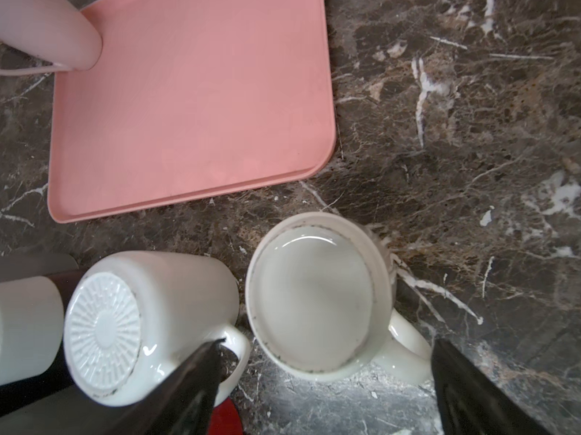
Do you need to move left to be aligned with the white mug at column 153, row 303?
yes
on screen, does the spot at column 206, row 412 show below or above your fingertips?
below
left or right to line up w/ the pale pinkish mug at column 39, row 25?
left
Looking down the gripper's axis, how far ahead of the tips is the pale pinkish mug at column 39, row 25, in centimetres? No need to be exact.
27 cm
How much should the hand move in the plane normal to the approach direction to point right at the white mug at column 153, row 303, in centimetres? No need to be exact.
left: 10 cm and down: 3 cm
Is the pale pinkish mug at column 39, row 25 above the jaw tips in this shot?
yes
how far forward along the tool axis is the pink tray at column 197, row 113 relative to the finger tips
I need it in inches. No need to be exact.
9 in
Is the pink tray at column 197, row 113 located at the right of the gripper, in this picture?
no
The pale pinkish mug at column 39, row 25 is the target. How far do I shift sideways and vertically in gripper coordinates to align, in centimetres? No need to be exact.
left: 31 cm and up: 14 cm
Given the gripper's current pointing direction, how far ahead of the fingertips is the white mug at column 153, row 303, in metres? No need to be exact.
0.05 m
